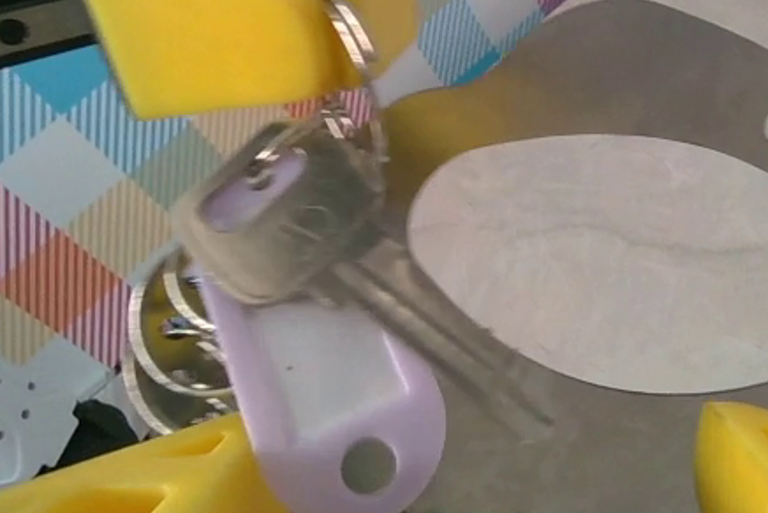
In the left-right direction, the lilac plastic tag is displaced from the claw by 2.1 cm to the left.
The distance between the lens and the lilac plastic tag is 8.5 cm.
